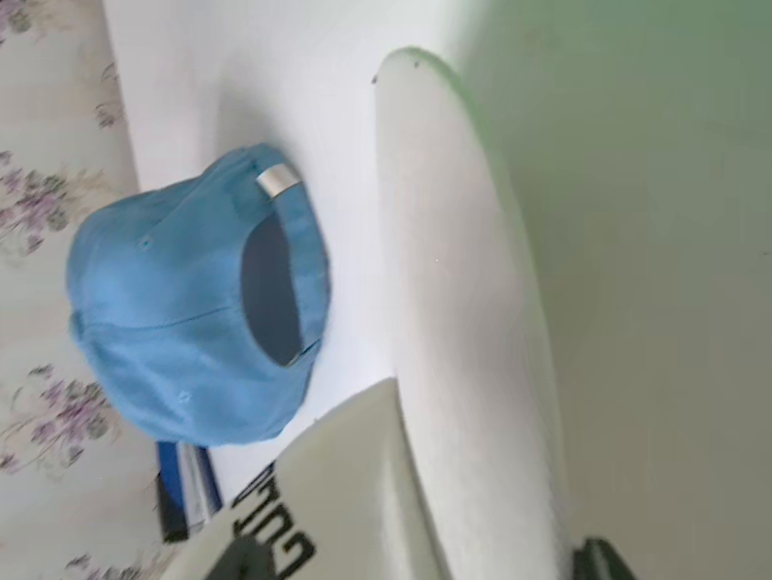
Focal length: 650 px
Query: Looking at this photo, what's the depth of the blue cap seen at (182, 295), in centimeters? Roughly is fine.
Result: It's about 33 cm away.
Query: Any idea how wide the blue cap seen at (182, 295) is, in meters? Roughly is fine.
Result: My estimate is 0.14 m.
